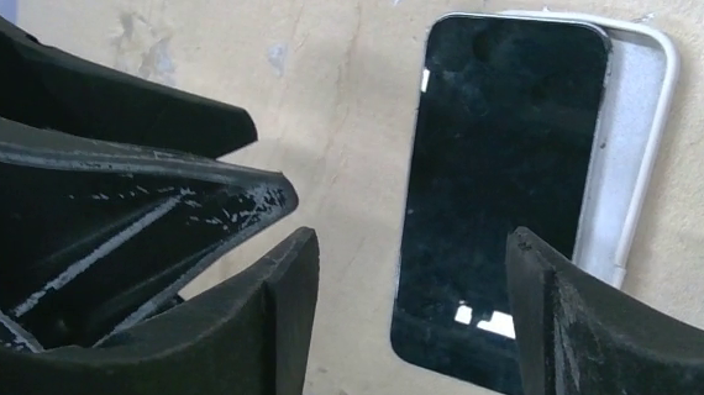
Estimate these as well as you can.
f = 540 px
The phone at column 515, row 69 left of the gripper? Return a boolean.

False

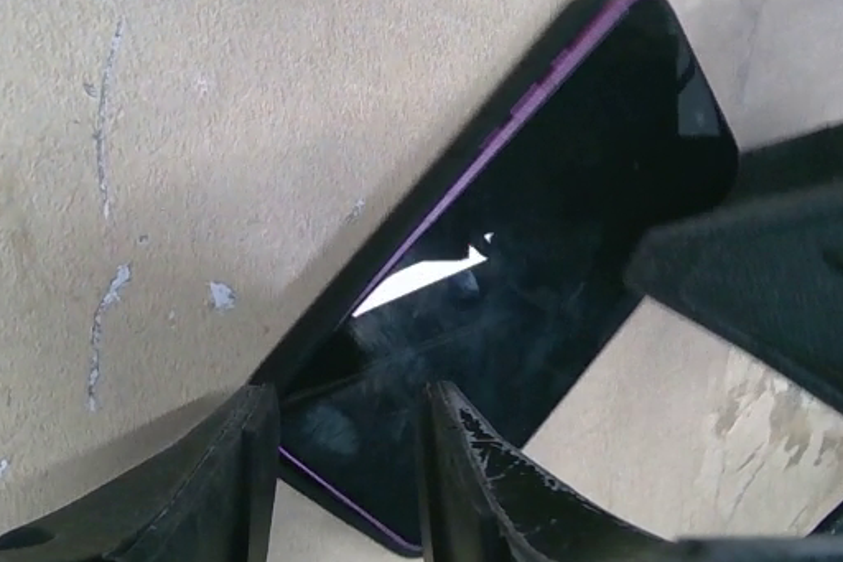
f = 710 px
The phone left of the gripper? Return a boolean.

False

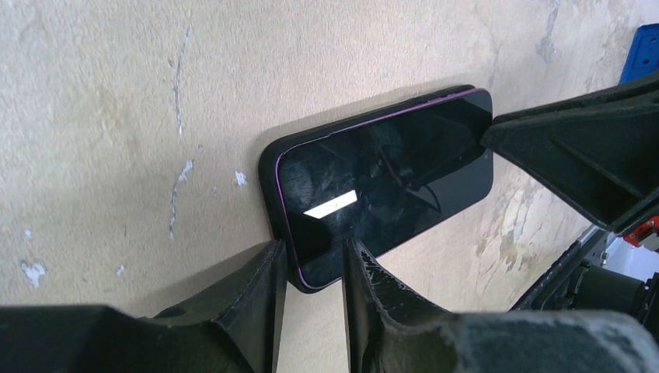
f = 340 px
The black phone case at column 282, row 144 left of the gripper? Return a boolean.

True

